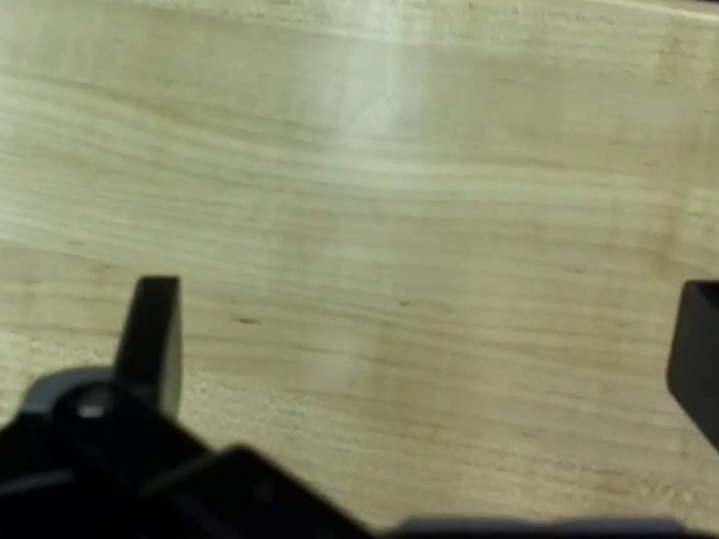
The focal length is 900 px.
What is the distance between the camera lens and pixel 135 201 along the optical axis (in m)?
0.267

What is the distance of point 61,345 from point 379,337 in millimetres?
98

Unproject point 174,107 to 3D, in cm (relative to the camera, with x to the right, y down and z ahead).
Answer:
(-5.5, -4.8, 26.4)

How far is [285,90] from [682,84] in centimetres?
11.0

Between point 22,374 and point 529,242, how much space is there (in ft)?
0.519

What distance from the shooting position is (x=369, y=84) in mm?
260

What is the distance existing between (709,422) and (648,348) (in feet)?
0.354

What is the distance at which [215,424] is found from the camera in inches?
10.73

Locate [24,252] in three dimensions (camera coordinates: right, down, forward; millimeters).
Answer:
(-104, -5, 271)

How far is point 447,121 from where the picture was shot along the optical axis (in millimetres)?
260

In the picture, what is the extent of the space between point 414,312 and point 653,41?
100 mm

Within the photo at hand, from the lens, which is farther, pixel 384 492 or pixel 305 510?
pixel 384 492

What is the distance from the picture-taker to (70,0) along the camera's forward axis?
263 mm

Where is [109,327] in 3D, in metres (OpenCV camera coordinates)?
(-0.077, 0.018, 0.272)

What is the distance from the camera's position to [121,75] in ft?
0.867

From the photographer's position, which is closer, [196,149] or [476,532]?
[476,532]

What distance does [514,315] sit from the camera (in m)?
0.264

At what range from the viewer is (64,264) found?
0.271 metres

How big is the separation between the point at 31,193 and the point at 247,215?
0.223 feet

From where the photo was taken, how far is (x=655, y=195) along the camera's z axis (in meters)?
0.258
